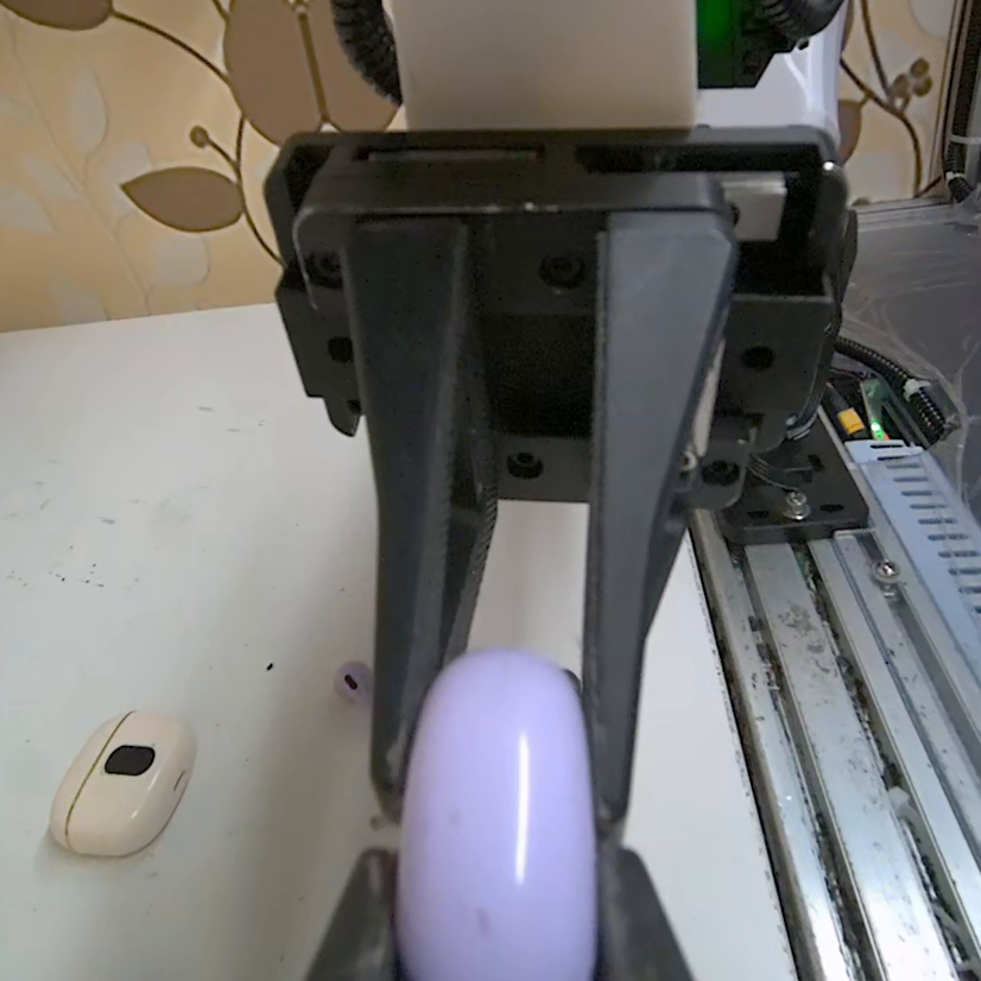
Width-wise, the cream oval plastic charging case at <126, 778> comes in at 4.2 cm.
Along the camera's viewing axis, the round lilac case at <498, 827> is 7.9 cm out.
